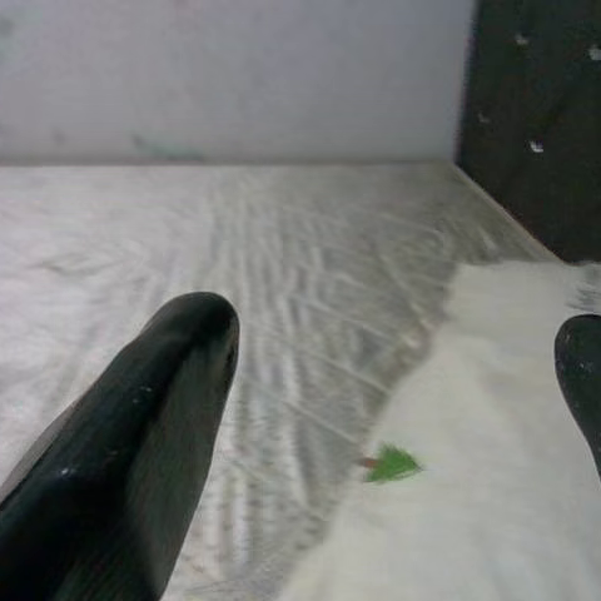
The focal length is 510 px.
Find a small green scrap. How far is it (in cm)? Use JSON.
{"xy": [391, 465], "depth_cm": 38.9}
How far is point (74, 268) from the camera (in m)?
0.838
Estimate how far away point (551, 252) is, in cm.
95.7
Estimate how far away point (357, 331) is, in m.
0.735
